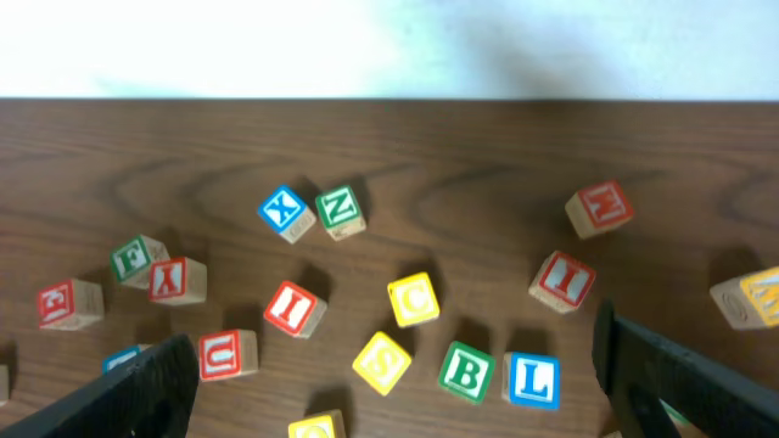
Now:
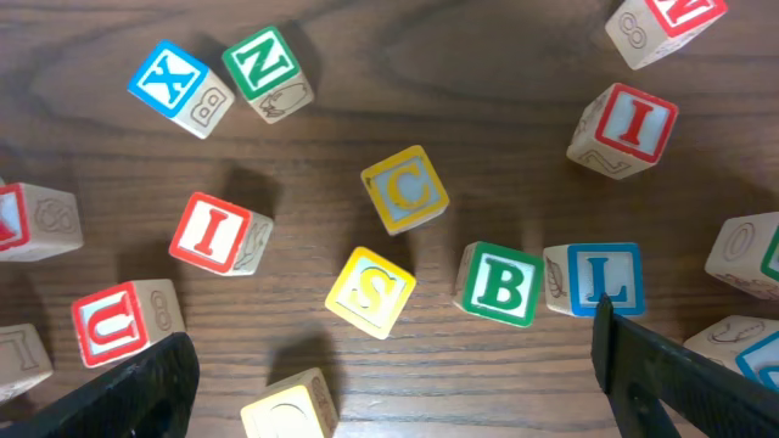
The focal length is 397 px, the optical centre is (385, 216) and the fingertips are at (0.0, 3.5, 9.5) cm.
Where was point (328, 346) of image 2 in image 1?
[348, 396]
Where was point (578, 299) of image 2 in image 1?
[514, 391]
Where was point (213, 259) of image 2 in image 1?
[289, 325]
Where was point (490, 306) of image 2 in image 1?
[457, 384]
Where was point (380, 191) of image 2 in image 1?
[397, 298]
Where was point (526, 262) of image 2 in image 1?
[483, 359]
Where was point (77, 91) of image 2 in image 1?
[221, 202]
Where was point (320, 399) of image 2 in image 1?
[338, 430]
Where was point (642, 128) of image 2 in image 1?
[570, 283]
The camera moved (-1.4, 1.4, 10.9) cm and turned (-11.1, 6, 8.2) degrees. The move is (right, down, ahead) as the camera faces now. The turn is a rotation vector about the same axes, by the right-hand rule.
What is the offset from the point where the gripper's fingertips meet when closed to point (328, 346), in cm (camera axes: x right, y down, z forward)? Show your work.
In image 1: (348, 396)
Lens distortion: small
Corrected for the turn = (348, 396) rotated by (11.1, -6, -8.2) degrees = (329, 317)
Parallax in y = 317 - 346 = -29 px
Pixels from centre = 317 - 216 = 101 px
Depth = (focal length · move down - pixels from centre · move ahead) / parallax = (397 · 1.4 - 101 · 10.9) / (-29) = (555.8 - 1100.9) / (-29) = -545.1 / (-29) = 18.8 cm
Right of the camera = (x - centre x) · depth / focal length = (328 - 385) · 18.8 / 397 = -2.7 cm
Down from the camera = (y - centre y) · depth / focal length = (346 - 216) · 18.8 / 397 = 6.2 cm
From the fingertips = (right, down, depth) - fingertips = (-2.7, 6.2, 18.8) - (0.0, 3.5, 9.5) = (-2.7, 2.7, 9.3) cm
Between the fingers? no
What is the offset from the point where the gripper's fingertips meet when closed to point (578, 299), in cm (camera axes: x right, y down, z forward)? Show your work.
In image 1: (514, 391)
Lens distortion: small
Corrected for the turn = (514, 391) rotated by (11.1, -6, -8.2) degrees = (480, 287)
Parallax in x = 480 - 578 = -98 px
Pixels from centre = 480 - 385 = 95 px
Depth = (focal length · move right - pixels from centre · move ahead) / parallax = (397 · (-1.4) - 95 · 10.9) / (-98) = (-555.8 - 1035.5) / (-98) = -1591.3 / (-98) = 16.2 cm
Right of the camera = (x - centre x) · depth / focal length = (578 - 385) · 16.2 / 397 = 7.9 cm
Down from the camera = (y - centre y) · depth / focal length = (299 - 216) · 16.2 / 397 = 3.4 cm
From the fingertips = (right, down, depth) - fingertips = (7.9, 3.4, 16.2) - (0.0, 3.5, 9.5) = (7.9, -0.1, 6.7) cm
Between the fingers? no
